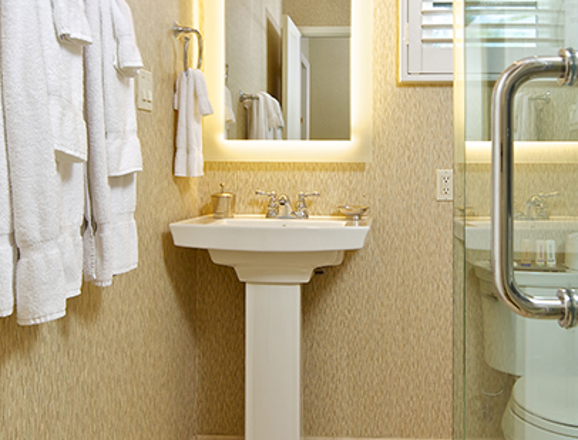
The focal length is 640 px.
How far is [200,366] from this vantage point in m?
2.48

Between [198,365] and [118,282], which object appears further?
[198,365]

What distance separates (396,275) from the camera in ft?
7.73

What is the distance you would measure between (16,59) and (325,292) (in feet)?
5.09

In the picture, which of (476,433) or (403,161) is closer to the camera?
(476,433)

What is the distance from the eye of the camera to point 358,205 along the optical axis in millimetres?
2364

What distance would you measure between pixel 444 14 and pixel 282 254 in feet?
3.54

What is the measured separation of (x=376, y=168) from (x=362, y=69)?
0.37 meters

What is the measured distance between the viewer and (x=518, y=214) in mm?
763

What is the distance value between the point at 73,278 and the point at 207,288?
123cm

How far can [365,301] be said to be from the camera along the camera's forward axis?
2.38m

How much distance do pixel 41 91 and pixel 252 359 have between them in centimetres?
120

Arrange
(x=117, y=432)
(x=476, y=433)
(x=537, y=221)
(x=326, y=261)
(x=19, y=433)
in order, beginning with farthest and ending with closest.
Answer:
(x=326, y=261) > (x=117, y=432) > (x=19, y=433) > (x=476, y=433) > (x=537, y=221)

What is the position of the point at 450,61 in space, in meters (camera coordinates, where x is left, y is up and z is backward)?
(-0.59, 0.57, -2.28)

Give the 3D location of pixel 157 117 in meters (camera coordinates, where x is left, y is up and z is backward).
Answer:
(0.40, 0.31, -2.01)

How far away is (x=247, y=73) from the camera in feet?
7.97

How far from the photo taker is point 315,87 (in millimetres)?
2394

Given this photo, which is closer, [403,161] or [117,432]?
[117,432]

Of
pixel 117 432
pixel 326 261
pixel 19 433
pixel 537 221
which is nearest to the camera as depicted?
pixel 537 221

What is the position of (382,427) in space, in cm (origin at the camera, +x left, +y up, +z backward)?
(-35, -78, -239)

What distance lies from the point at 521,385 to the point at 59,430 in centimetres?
100

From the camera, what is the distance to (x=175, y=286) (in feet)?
7.30

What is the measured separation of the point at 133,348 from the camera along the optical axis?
5.94 ft
